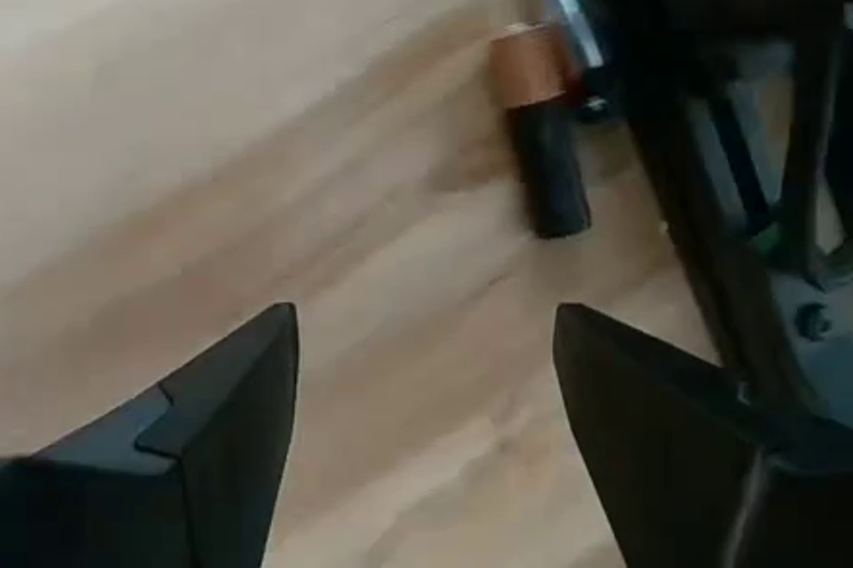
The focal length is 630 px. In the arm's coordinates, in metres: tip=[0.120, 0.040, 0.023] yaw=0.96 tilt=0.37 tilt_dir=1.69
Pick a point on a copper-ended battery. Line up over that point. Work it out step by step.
Copper-ended battery: at (540, 135)
Spot straight below the gripper: (378, 281)
Offset right in the picture ≈ 0.038 m
Offset up in the picture ≈ 0.034 m
Picture right, in the arm's axes = (cos(yaw), sin(yaw)) = (cos(0.96), sin(0.96)) = (0.574, 0.819)
Picture up, in the arm's axes = (-sin(yaw), cos(yaw)) = (-0.819, 0.574)
Move = offset right × picture right + offset up × picture up = 0.038 × (0.574, 0.819) + 0.034 × (-0.819, 0.574) = (-0.006, 0.051) m
New position = tip + move = (0.120, 0.040) + (-0.006, 0.051) = (0.114, 0.091) m
Length of the move = √((-0.006)² + 0.051²) = 0.051 m
Lined up before moving (within 0.02 m)? 0.051 ≥ 0.02, so no
